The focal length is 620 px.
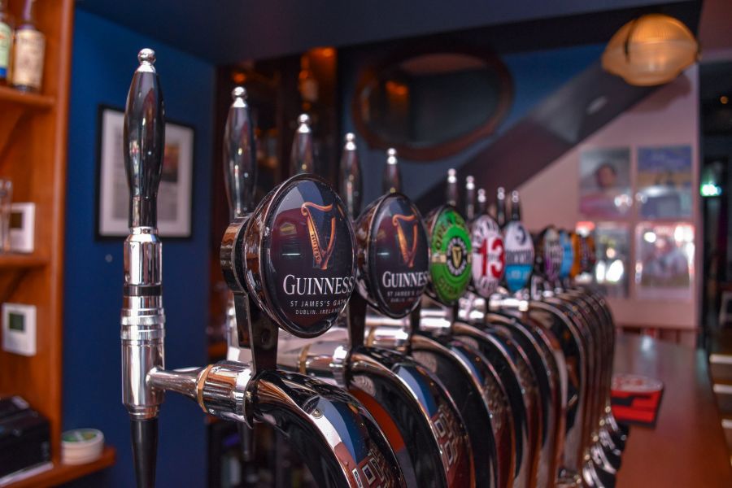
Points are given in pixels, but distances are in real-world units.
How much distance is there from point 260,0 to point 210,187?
121 cm

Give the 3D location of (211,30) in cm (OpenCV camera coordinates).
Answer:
(-60, -83, 238)

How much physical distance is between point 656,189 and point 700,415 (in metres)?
3.75

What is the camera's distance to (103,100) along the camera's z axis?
7.89 feet

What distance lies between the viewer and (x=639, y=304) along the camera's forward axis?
5.28m

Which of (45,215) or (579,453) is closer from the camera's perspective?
(579,453)

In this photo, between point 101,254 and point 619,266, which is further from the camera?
point 619,266

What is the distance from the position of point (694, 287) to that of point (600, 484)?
4607mm

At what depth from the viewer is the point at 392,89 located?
4.93m

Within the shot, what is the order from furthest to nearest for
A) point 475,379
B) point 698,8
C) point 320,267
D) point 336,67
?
point 336,67, point 698,8, point 475,379, point 320,267

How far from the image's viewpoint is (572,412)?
1159 millimetres

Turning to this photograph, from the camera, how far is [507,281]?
112 cm

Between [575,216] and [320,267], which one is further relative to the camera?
[575,216]

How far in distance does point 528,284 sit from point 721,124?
272 inches

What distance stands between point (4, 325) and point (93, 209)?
54cm

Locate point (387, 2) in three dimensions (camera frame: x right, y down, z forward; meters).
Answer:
(0.08, -0.85, 2.18)

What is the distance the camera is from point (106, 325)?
2426 mm

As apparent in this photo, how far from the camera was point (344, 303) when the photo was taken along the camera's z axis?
595 millimetres

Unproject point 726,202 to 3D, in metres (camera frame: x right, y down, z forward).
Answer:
(5.44, -0.63, 9.29)

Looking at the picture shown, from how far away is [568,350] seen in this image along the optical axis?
45.8 inches

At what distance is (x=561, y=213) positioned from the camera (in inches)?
213

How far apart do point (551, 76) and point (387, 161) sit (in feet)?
12.4

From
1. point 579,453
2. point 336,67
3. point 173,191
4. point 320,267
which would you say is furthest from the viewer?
point 336,67
